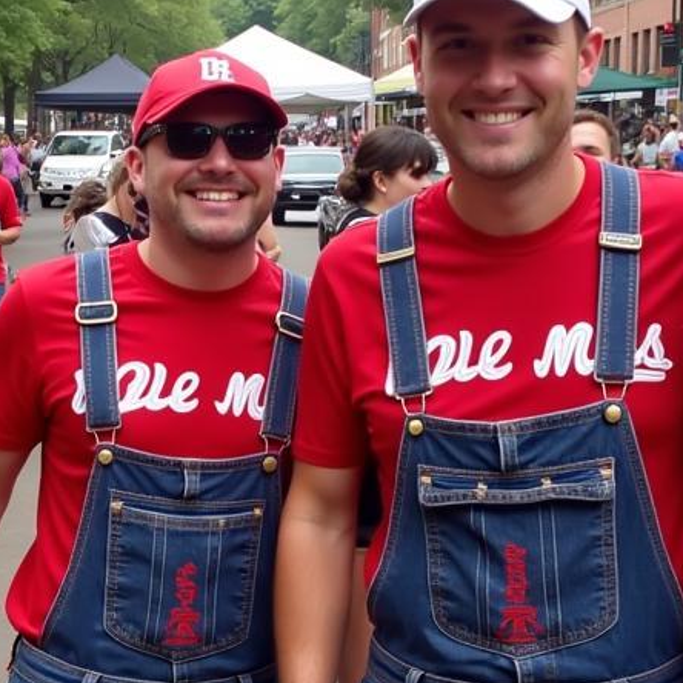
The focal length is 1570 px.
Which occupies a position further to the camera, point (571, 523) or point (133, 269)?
point (133, 269)

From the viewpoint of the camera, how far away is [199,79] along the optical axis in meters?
2.49

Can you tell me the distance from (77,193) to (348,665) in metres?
8.07

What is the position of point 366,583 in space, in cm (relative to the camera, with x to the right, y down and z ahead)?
(4, 35, 227)

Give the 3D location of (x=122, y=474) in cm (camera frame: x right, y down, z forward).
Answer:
(-34, 20, 238)

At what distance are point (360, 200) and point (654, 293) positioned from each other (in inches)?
166

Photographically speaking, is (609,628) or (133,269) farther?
(133,269)

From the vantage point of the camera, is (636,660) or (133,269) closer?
(636,660)

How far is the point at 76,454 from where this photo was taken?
2445 millimetres

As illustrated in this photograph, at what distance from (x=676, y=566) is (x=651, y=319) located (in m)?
0.33

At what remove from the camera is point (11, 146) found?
105 feet

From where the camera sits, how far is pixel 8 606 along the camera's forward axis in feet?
8.22

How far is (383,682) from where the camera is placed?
85.0 inches

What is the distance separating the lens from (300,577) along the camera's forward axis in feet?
7.38

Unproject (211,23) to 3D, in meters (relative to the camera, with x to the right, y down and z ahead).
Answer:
(-5.26, -12.68, 63.68)

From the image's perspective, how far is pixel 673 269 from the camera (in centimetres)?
218

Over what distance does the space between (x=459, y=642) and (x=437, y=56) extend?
805 millimetres

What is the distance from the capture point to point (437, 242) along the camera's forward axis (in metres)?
2.22

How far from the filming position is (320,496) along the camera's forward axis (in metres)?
2.26

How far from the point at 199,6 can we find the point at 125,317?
59861 mm

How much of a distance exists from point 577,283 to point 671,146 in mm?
24290
